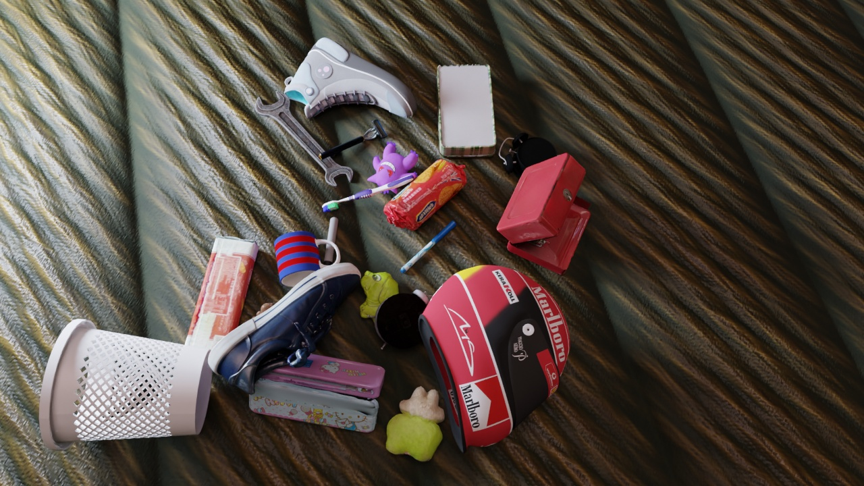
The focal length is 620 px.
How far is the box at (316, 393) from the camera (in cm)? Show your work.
Edges: (255, 384), (378, 405)
Real span ≈ 20.8 cm
Span in pixels = √((378 − 255)² + (405 − 384)²) = 125 px
Depth = focal length × real span ÷ span in pixels = 620 × 20.8 ÷ 125 = 103.2 cm
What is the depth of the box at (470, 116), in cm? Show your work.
Edges: (465, 65), (468, 157)
Real span ≈ 18.9 cm
Span in pixels = √((468 − 465)² + (157 − 65)²) = 92 px
Depth = focal length × real span ÷ span in pixels = 620 × 18.9 ÷ 92 = 127.4 cm
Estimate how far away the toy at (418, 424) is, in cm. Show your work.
Edges: (420, 386), (420, 462)
Real span ≈ 12.4 cm
Span in pixels = 462 − 386 = 76 px
Depth = focal length × real span ÷ span in pixels = 620 × 12.4 ÷ 76 = 101.2 cm
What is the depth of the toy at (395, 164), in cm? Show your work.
Edges: (394, 143), (377, 186)
Real span ≈ 8.8 cm
Span in pixels = √((394 − 377)² + (186 − 143)²) = 46 px
Depth = focal length × real span ÷ span in pixels = 620 × 8.8 ÷ 46 = 118.6 cm
